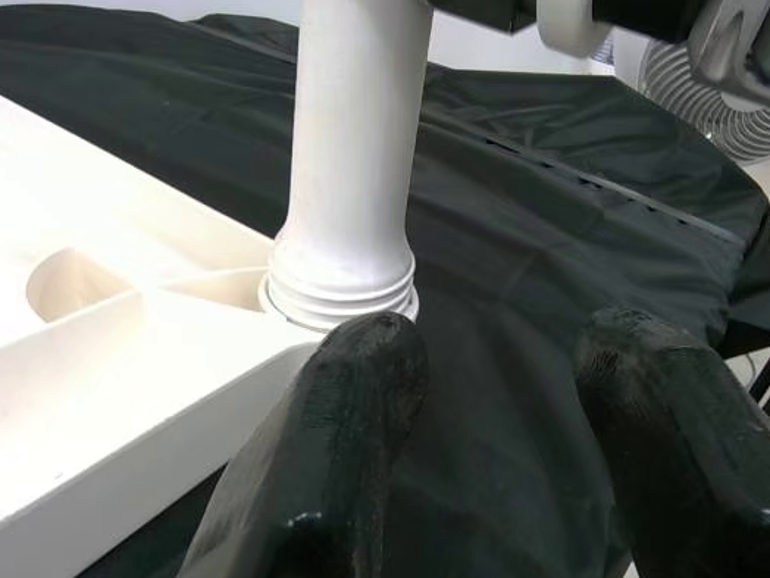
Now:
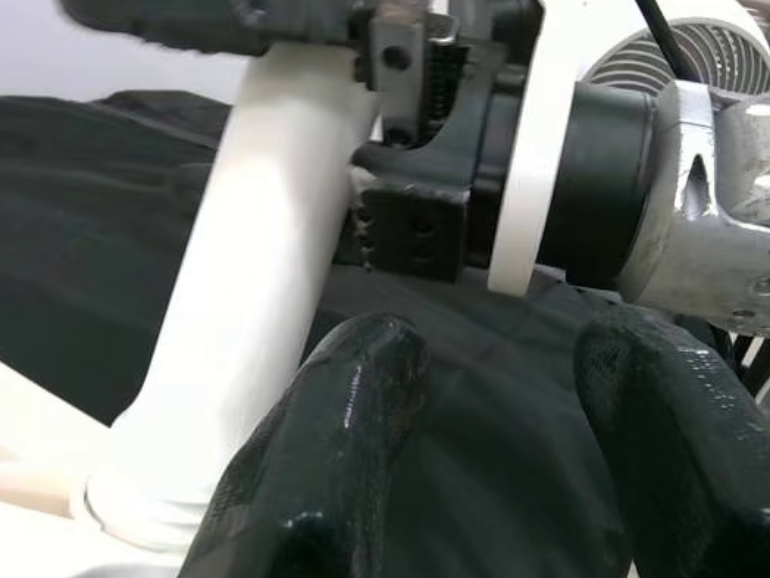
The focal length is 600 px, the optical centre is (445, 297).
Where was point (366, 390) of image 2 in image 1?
on the gripper
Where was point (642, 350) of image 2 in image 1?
on the gripper
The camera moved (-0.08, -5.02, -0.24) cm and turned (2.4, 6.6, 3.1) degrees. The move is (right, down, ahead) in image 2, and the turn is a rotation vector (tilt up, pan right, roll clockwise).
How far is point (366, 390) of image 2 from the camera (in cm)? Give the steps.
Match in image 1: it moves with the camera, so can't triangulate
Depth by eye ≈ 7.2 cm
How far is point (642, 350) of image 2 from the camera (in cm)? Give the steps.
Match in image 1: it moves with the camera, so can't triangulate
Depth by eye ≈ 7.7 cm
